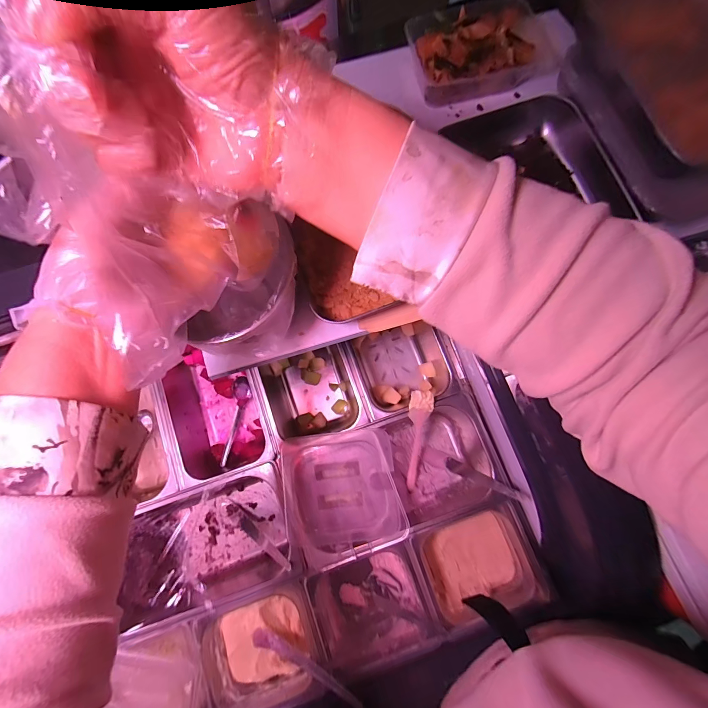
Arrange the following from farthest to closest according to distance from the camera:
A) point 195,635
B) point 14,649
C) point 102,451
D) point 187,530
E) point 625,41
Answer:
point 187,530 > point 195,635 > point 625,41 > point 102,451 > point 14,649

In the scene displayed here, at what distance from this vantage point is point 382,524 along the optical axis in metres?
0.516

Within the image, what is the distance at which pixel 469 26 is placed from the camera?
16.63 inches

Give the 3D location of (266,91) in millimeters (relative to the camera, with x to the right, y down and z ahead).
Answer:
(-38, -115, 147)

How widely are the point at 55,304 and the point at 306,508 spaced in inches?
17.23

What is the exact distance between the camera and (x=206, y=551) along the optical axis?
0.600m

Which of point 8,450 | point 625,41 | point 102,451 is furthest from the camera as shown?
point 625,41

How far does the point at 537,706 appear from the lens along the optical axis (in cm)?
21.7

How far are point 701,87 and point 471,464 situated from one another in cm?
56.5

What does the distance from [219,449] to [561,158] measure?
69.2cm

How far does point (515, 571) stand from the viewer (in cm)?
55.0

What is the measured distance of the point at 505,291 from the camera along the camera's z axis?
0.169m

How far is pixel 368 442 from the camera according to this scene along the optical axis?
21.02 inches

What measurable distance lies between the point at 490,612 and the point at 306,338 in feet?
1.321

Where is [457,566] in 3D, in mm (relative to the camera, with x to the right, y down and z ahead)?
(177, 364, 572)

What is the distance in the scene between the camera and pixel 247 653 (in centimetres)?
51.9

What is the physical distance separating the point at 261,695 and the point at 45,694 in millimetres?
505

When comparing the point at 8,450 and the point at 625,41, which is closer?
the point at 8,450

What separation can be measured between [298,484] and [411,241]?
45.7 cm

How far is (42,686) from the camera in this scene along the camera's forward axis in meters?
0.144

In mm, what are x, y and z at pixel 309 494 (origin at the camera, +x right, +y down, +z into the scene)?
(-70, 222, 524)
